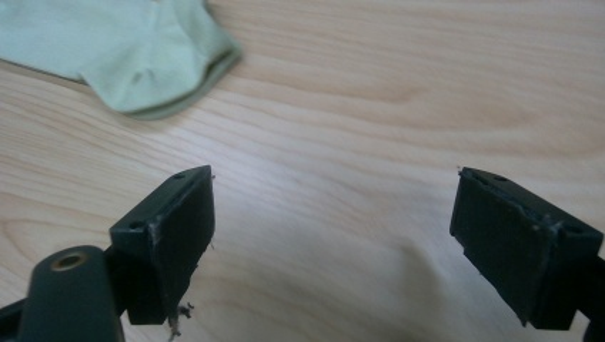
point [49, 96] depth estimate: 17 centimeters.
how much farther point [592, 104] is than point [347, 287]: 4 centimeters.
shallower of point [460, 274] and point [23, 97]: Point [460, 274].
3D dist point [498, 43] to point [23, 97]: 27 centimeters.
